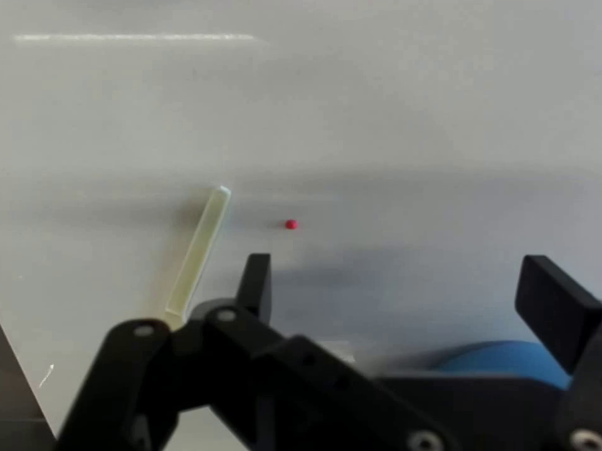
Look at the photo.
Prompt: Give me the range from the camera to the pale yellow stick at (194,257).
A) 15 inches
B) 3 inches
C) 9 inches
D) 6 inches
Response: C

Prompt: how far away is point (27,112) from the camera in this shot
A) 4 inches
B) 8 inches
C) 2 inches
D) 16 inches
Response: B

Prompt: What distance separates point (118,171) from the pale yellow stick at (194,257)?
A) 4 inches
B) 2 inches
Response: B

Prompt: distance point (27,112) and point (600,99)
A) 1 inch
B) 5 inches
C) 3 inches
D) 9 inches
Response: D

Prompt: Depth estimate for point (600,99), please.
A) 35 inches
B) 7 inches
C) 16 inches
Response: B

